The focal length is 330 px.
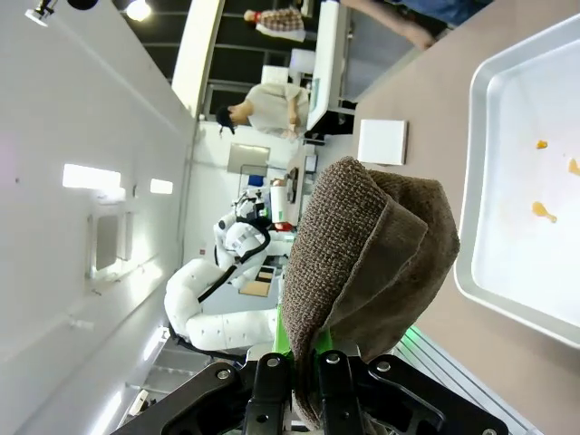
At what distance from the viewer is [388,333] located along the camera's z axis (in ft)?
0.49

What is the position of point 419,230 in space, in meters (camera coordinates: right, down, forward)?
(0.049, 0.001, 0.112)

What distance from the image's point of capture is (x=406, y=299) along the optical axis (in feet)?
0.47

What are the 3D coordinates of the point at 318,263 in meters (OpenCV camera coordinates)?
(0.012, 0.012, 0.108)

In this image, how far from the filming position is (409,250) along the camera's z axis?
0.370ft

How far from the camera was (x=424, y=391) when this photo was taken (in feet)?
0.26

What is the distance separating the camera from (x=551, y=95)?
294mm

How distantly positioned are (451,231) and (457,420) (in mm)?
92

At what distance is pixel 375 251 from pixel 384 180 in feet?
0.11

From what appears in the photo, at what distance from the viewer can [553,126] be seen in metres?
0.30

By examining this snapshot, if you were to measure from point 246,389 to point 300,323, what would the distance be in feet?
0.10

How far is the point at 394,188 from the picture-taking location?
0.415 ft

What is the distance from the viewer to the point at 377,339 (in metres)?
0.15

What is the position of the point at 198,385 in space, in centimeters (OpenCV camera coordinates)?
(-2.5, 4.6, 8.7)

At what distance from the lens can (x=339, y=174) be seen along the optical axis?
0.349ft
